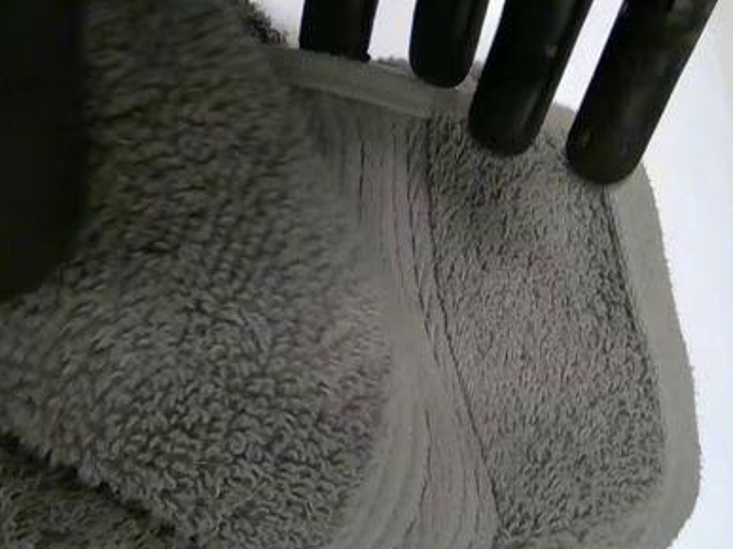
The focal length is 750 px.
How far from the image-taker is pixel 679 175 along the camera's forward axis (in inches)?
16.03

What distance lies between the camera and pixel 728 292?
0.418m

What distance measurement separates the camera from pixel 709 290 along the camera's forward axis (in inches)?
15.72

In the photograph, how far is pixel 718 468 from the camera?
36.3cm

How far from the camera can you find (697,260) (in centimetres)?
39.9

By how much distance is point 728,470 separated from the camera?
371 mm

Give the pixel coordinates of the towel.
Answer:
[379,360]
